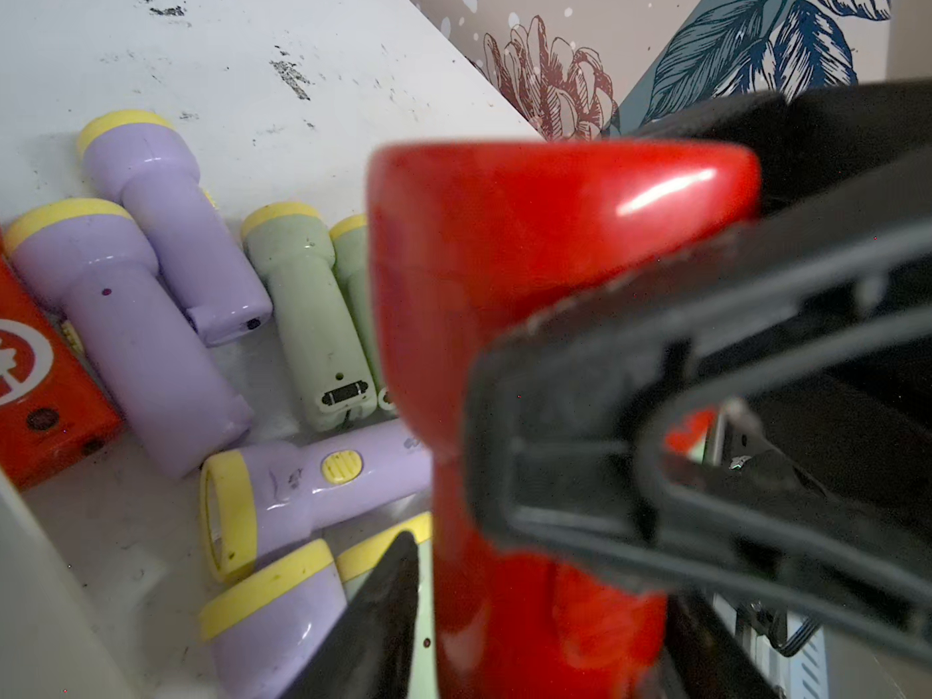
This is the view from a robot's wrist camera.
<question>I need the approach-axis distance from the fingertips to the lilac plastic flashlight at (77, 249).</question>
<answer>0.111m</answer>
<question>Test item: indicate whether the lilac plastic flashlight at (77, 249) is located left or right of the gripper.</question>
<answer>left</answer>
